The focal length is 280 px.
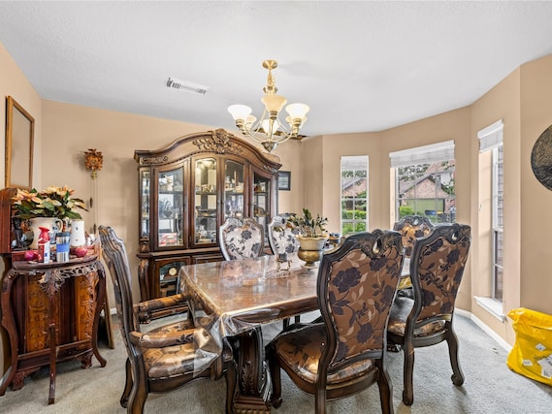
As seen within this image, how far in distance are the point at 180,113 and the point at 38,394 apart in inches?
113

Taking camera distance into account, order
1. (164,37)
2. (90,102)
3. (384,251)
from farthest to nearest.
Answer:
1. (90,102)
2. (164,37)
3. (384,251)

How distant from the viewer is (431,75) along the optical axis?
7.83 feet

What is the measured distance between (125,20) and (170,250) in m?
2.28

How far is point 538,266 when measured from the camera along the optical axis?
2165 mm

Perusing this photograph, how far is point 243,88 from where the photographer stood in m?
2.72

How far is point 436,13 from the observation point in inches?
63.4

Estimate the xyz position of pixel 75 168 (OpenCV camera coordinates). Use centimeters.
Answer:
(-223, -43, 325)

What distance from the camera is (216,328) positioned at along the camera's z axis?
139 centimetres

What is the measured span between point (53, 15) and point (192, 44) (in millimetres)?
775

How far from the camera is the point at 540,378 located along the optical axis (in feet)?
6.43

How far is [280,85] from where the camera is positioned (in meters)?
2.63

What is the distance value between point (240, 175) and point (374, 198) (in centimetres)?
205

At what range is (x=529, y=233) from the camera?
2200 millimetres

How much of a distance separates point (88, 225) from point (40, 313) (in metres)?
1.36

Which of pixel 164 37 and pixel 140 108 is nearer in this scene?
pixel 164 37

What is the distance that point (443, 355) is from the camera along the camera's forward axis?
92.5 inches

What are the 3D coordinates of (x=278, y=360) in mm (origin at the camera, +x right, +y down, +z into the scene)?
(19, 881, 1632)

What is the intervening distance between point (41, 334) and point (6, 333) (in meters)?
0.20

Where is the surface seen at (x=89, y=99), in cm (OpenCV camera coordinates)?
(-195, -113, 306)

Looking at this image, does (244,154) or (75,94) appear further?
(244,154)

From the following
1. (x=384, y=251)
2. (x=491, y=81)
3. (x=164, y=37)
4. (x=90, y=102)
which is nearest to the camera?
(x=384, y=251)
